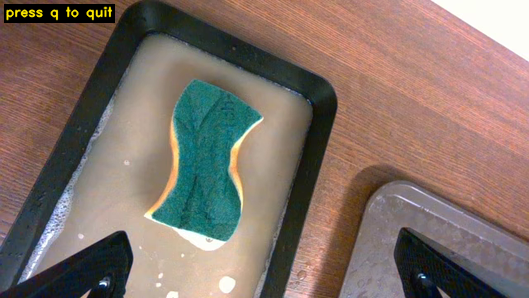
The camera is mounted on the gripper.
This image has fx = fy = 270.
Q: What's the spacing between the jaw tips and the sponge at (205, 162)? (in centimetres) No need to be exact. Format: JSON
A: {"result_cm": 13}
